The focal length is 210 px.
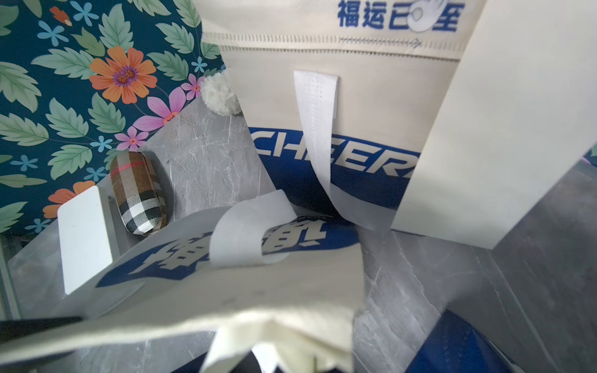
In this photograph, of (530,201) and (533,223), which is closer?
(530,201)

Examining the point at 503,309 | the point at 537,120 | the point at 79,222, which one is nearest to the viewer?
the point at 537,120

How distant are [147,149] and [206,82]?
193 mm

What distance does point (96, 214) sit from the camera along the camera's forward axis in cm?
31.7

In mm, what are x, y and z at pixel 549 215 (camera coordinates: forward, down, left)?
(285, 44, -330)

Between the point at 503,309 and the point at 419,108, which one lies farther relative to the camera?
the point at 503,309

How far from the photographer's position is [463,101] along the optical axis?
0.320 feet

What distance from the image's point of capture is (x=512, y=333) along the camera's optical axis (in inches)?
9.49

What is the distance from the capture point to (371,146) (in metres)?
0.139

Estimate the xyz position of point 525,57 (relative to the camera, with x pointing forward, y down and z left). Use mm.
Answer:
(80, -45, -83)

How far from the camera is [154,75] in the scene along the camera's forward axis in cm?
43.2

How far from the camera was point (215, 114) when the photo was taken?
430 mm

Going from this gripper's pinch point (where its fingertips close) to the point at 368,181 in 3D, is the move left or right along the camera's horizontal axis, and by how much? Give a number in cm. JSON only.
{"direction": "right", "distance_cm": 4.8}

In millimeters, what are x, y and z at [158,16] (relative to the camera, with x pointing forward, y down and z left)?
(389, -287, 281)

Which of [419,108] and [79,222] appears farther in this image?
[79,222]

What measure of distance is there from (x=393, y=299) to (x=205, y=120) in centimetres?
44.1

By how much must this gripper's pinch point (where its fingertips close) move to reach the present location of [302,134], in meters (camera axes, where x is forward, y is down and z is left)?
(0.049, -0.081, 0.004)

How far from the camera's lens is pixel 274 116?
0.136 m

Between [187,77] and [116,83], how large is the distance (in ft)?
0.424

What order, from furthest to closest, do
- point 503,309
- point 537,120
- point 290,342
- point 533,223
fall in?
point 533,223, point 503,309, point 537,120, point 290,342

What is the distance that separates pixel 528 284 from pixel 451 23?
328mm

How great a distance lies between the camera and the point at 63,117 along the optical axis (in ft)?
1.217

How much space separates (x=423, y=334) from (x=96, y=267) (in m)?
0.436

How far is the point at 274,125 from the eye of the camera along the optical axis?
0.142 meters

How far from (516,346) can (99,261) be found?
0.533 meters

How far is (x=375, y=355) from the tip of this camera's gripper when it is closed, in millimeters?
224

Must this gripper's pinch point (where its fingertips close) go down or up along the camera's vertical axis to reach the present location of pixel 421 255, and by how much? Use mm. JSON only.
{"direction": "down", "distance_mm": 42}
